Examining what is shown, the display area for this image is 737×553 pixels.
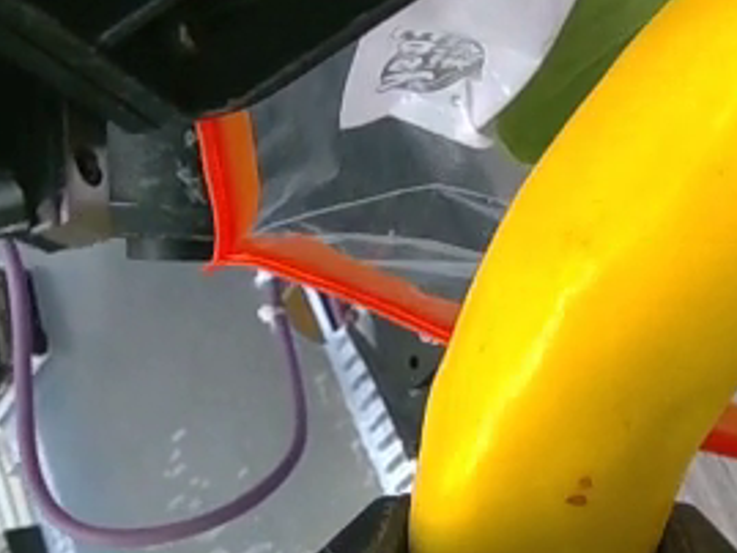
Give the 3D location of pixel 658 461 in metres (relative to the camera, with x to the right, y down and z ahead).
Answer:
(0.030, 0.019, 0.107)

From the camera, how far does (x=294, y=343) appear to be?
560 millimetres

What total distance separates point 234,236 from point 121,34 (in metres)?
0.07

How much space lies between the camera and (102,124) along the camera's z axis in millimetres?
162

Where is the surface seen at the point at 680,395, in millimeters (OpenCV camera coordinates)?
(31, 12, 103)

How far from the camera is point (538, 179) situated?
11.0 cm

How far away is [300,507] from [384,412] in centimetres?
9.2

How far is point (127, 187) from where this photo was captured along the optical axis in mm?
396

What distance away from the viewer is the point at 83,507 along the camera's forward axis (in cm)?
76.3

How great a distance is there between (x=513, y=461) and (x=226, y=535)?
1.764 feet

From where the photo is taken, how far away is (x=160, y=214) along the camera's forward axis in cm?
39.9

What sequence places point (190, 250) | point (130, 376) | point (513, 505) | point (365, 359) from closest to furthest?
point (513, 505)
point (190, 250)
point (365, 359)
point (130, 376)

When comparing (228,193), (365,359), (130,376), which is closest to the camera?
(228,193)

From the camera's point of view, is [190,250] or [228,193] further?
[190,250]

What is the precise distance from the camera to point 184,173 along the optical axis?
0.40 metres

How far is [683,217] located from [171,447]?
1.949 feet

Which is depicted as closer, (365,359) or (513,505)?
(513,505)

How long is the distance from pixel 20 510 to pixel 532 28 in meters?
0.75

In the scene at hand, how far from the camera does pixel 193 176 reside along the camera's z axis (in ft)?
1.31

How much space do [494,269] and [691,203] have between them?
23 mm

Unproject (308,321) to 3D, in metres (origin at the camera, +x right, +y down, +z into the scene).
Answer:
(-0.028, 0.023, 0.549)

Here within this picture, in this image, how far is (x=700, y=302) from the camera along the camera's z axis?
3.87 inches
